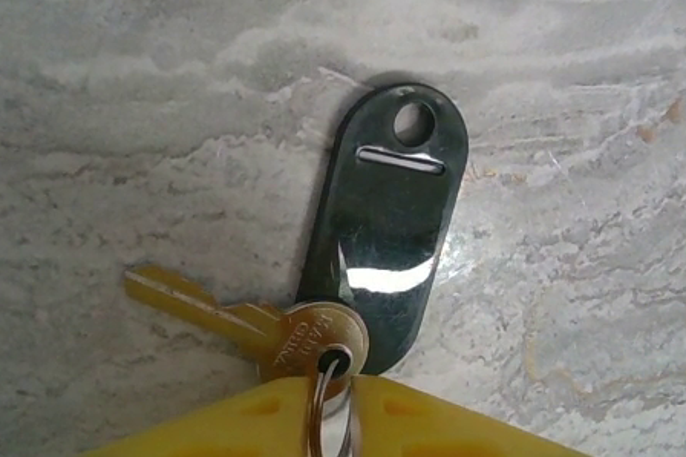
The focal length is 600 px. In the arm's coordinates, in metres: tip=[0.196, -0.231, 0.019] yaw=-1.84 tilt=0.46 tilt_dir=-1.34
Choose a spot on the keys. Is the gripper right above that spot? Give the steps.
Keys: at (377, 224)
Spot straight below the gripper: (313, 389)
Error right in the picture ≈ 0.010 m
Error up in the picture ≈ 0.028 m
Picture right, in the arm's axes = (cos(yaw), sin(yaw)) = (cos(-1.84), sin(-1.84)) = (-0.266, -0.964)
Picture up, in the arm's axes = (-sin(yaw), cos(yaw)) = (0.964, -0.266)
Move = error right × picture right + error up × picture up = 0.010 × (-0.266, -0.964) + 0.028 × (0.964, -0.266) = (0.024, -0.017) m
Goal = tip + move = (0.196, -0.231) + (0.024, -0.017) = (0.220, -0.248) m
Distance to move = √(0.024² + (-0.017)²) = 0.029 m
Lined up (within 0.02 m)? 0.029 ≥ 0.02, so no
